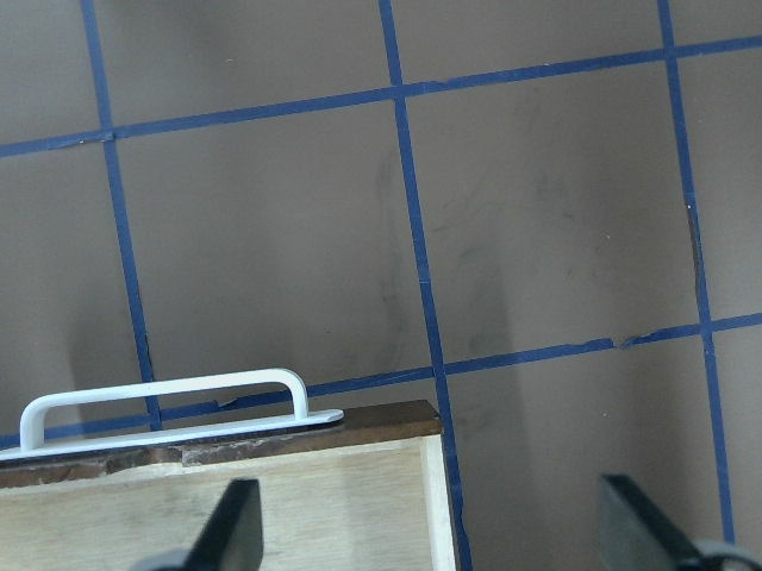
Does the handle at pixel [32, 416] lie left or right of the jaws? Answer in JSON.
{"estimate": "left"}
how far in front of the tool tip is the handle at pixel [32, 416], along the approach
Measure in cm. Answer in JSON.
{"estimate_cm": 15.8}
